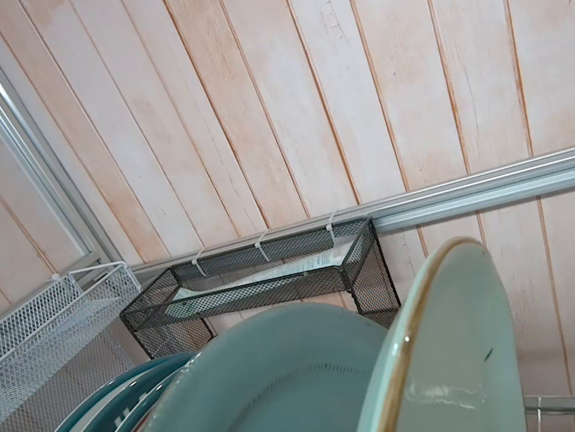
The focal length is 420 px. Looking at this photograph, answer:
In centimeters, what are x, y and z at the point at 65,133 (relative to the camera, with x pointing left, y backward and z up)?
(31.3, -68.9, 10.3)

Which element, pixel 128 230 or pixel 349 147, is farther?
pixel 128 230

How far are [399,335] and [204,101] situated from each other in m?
0.53

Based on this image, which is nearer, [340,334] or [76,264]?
[340,334]

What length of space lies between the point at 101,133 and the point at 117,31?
0.446ft

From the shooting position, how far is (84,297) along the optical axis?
55.7 centimetres

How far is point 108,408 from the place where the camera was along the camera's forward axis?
0.661 ft

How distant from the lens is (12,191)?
0.67 m

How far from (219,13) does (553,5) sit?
354 millimetres

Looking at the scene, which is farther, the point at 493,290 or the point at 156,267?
the point at 156,267

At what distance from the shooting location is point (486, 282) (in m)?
0.16

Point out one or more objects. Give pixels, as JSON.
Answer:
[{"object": "pale green plate", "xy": [452, 417]}]

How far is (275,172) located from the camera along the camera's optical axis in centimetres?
58.5

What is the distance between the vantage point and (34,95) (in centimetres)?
68.0

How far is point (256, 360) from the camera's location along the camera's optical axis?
0.571ft

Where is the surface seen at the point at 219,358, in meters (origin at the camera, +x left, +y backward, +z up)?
(0.025, -0.163, -0.052)

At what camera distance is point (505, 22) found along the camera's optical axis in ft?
1.38

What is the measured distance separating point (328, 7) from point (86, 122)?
380 mm
